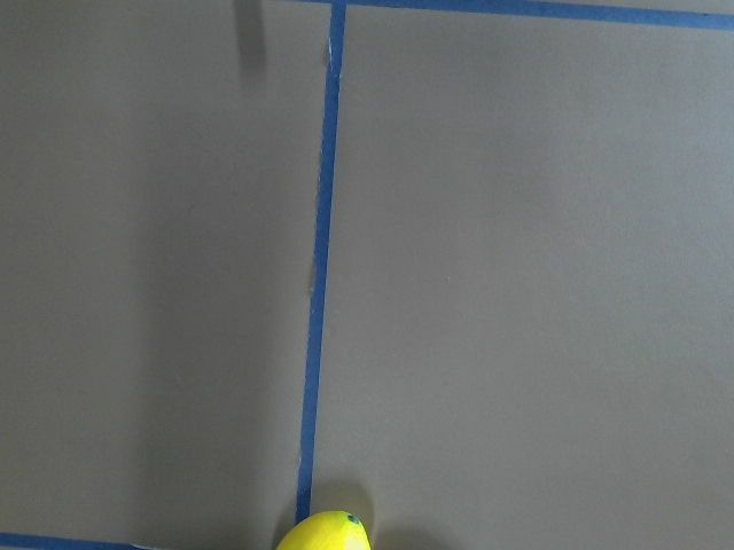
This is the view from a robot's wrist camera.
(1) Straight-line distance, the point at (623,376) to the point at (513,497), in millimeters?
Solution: 114 millimeters
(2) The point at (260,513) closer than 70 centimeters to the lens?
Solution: yes
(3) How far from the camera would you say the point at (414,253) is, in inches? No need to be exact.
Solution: 14 inches
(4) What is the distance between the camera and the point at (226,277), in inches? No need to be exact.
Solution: 15 inches
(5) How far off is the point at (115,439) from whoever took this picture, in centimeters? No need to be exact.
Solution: 37 centimeters
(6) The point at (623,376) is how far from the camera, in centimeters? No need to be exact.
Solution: 37 centimeters
